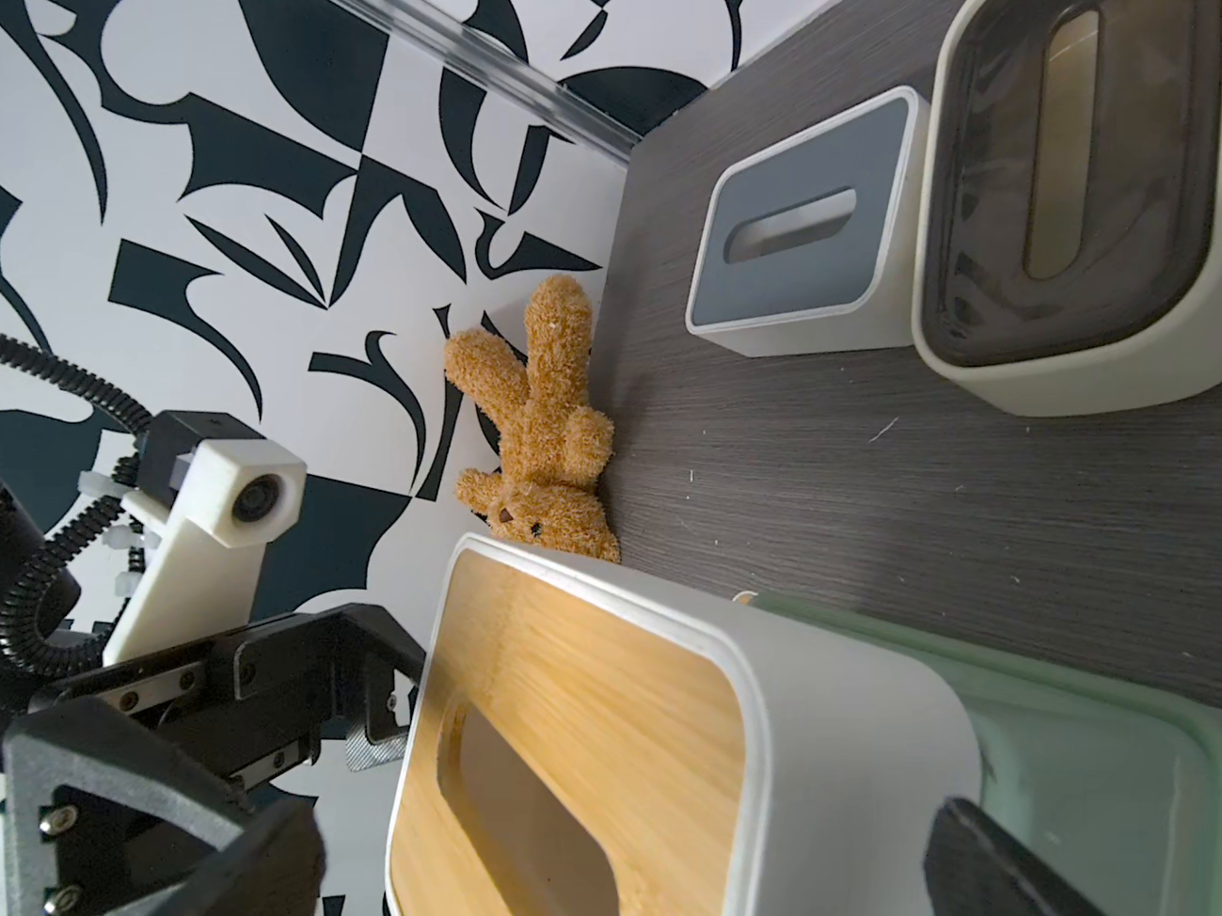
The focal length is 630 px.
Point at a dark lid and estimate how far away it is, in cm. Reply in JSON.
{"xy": [1075, 138], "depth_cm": 26.2}
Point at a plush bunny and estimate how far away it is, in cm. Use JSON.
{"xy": [543, 506], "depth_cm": 62.2}
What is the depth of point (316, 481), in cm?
67.9
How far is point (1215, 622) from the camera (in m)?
0.244
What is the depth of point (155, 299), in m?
0.596
